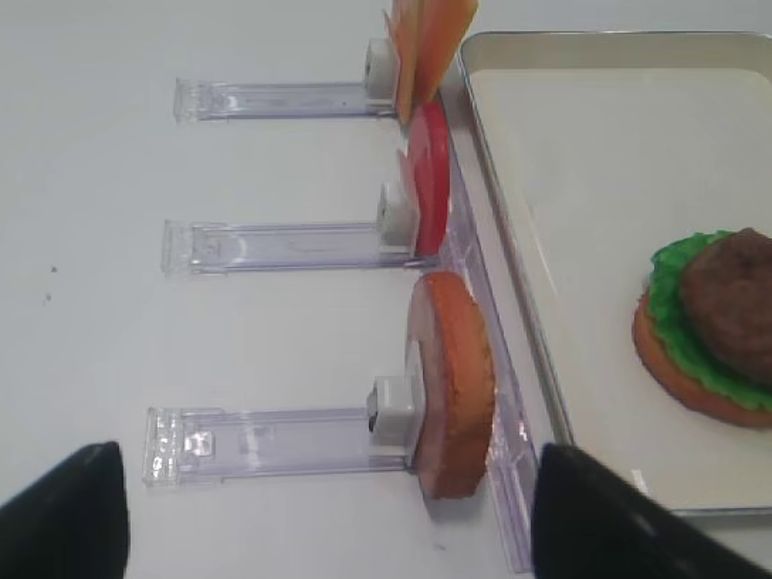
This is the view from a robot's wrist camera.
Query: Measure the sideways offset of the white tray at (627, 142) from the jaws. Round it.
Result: Taken left-right from the claw, the white tray at (627, 142) is located 21 centimetres right.
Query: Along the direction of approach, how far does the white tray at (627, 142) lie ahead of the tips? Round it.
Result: The white tray at (627, 142) lies ahead of the gripper tips, along the gripper axis, by 38 centimetres.
